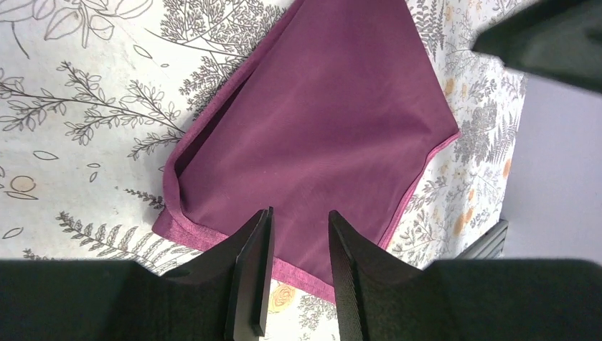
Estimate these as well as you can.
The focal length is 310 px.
Input: Can you tell how far the spot at x=199, y=237 is from the camera?
A: 41.4 cm B: 63.7 cm C: 17.5 cm D: 26.9 cm
Output: C: 17.5 cm
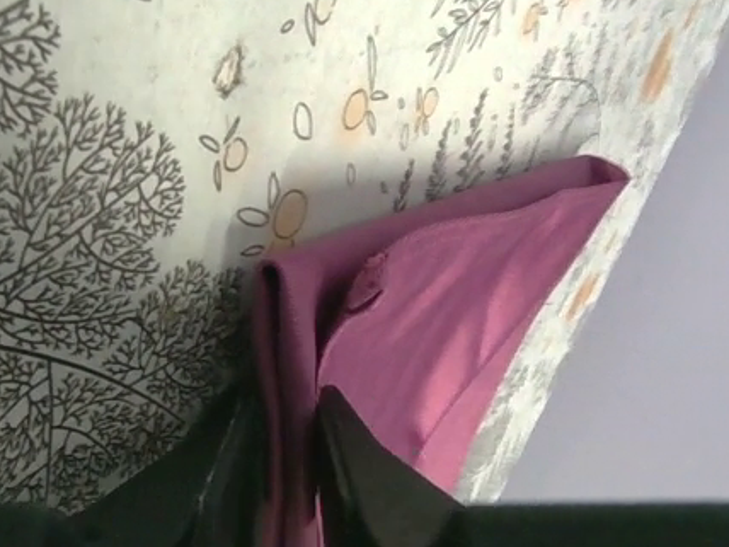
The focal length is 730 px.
Input: Can you tell how far the spot at x=670, y=94 is from the camera?
A: 22.6 cm B: 49.9 cm C: 33.6 cm D: 74.1 cm
Output: B: 49.9 cm
